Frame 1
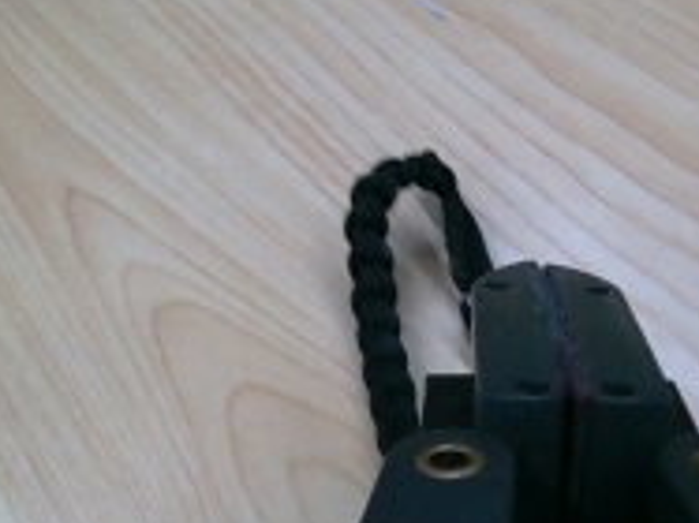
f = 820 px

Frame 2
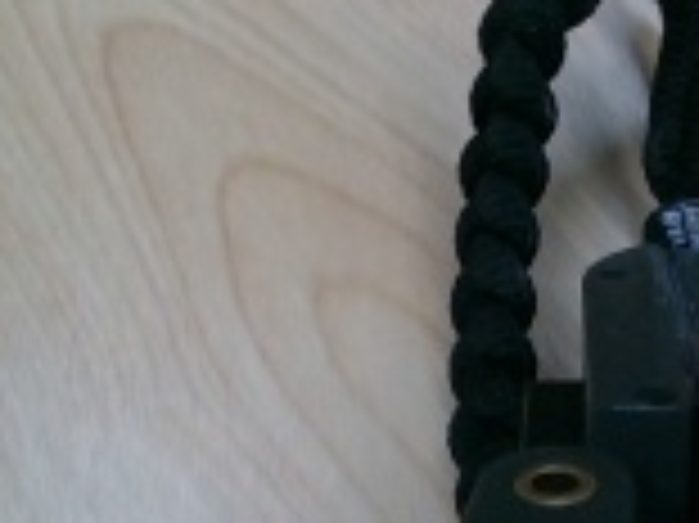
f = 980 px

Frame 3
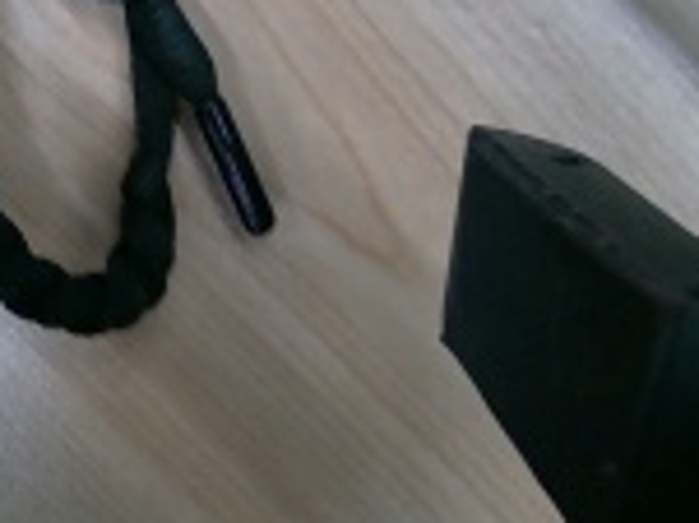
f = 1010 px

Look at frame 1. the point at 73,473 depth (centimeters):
16.7
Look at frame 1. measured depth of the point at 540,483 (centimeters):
7.7
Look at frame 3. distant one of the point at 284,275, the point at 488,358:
point at 284,275
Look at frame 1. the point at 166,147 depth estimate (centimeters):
21.8
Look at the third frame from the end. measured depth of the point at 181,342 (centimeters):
18.1
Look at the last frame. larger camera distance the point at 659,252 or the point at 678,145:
point at 678,145
